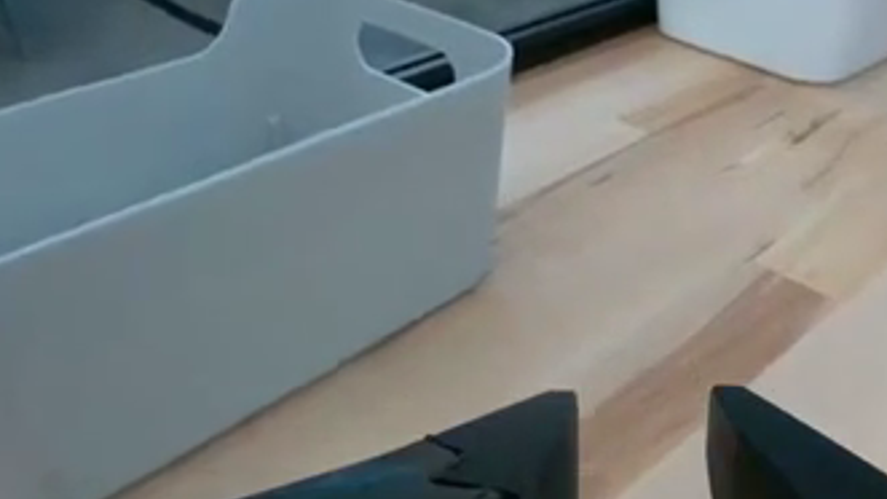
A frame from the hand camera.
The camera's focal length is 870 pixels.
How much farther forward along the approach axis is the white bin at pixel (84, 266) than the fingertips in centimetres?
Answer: 8.1 centimetres
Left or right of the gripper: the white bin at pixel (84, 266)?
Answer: left
